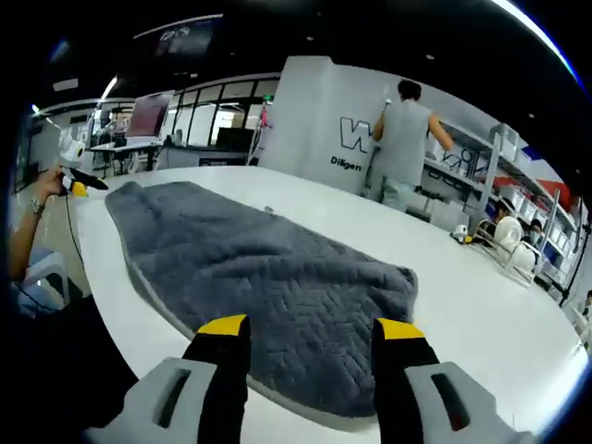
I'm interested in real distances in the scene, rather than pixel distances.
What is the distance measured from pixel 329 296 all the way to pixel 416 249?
399 mm

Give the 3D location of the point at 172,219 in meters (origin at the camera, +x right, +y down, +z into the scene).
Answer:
(-0.241, -0.020, 0.293)

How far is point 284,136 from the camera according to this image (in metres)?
2.697

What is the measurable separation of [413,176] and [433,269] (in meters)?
1.402

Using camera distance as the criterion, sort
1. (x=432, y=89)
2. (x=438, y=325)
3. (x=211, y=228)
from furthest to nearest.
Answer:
(x=432, y=89) > (x=211, y=228) > (x=438, y=325)

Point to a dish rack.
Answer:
[510,231]

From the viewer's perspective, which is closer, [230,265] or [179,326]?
[179,326]

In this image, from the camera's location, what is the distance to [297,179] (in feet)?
3.655

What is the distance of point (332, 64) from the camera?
221.9cm

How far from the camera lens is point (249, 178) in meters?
0.854

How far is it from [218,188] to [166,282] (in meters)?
0.473

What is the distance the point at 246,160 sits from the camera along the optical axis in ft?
9.115

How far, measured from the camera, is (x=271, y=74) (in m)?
2.918

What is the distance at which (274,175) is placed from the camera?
1074mm

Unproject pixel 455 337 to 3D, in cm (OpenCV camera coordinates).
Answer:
(21.9, 15.6, 19.1)

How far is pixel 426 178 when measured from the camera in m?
2.291

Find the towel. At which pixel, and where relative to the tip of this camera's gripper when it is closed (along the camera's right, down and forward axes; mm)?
(269, 268), offset (-59, -6, 121)

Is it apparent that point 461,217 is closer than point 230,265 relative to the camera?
No

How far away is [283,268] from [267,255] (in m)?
0.030
